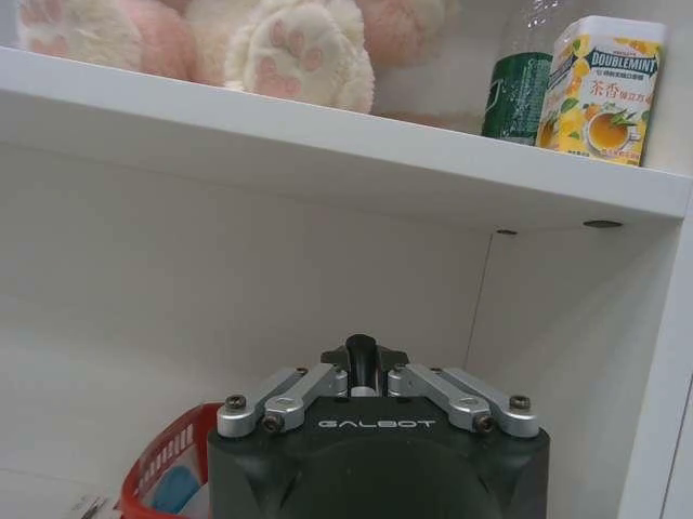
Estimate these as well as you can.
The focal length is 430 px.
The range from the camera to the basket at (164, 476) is thirty-two centimetres.
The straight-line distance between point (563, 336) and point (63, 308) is forty-five centimetres.
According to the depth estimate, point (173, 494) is thirty-three centimetres from the camera.
